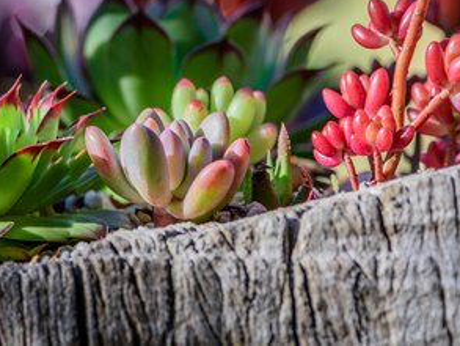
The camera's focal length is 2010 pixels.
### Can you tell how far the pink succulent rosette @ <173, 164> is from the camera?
42.7 centimetres

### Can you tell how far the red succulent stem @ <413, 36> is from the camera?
42.4 centimetres

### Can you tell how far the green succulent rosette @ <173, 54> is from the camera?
50.7 centimetres

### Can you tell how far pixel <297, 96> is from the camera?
51.3 centimetres

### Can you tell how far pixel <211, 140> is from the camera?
44.4 centimetres

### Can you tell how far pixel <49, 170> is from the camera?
43.8 centimetres

